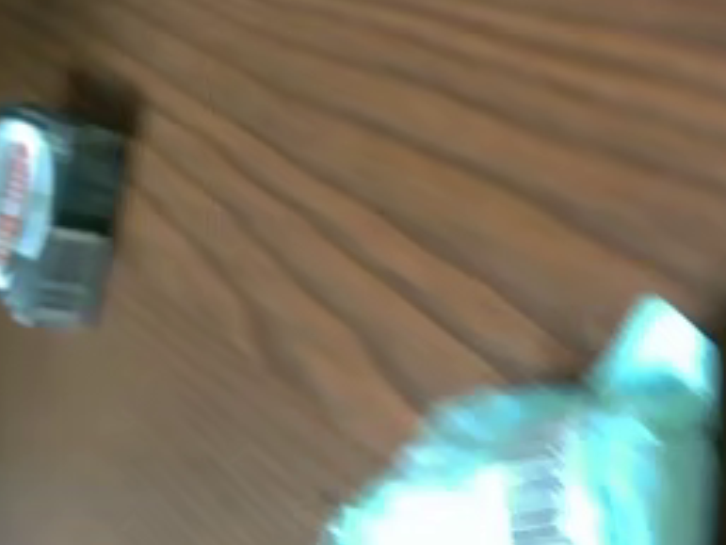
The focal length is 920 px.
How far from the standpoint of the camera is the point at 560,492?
126mm

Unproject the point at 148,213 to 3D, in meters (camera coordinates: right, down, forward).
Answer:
(-0.065, -0.018, 0.276)

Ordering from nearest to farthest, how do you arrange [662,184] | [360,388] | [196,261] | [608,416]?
1. [608,416]
2. [662,184]
3. [360,388]
4. [196,261]

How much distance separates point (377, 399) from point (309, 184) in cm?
5.6

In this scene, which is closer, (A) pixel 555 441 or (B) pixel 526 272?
(A) pixel 555 441

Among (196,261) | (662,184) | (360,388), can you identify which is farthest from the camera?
(196,261)

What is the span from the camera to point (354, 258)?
206mm

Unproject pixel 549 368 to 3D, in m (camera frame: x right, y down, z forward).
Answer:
(0.033, 0.017, 0.165)

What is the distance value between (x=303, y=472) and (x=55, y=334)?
0.14m

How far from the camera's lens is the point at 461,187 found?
0.611 ft

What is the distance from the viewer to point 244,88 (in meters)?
0.25

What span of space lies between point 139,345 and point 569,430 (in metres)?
0.17

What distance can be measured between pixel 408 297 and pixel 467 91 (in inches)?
1.68

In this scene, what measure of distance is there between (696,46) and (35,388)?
0.25 metres

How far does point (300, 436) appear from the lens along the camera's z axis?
212 millimetres

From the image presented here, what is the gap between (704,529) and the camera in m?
0.13

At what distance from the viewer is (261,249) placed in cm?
23.2

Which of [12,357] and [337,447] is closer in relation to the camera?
[337,447]

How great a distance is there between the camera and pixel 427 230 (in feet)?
0.63

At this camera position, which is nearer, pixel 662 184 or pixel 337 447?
pixel 662 184

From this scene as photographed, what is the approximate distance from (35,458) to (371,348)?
0.17 meters

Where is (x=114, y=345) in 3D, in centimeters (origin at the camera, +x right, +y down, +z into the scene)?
(-7.8, 2.3, 28.1)

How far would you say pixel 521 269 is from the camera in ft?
0.57
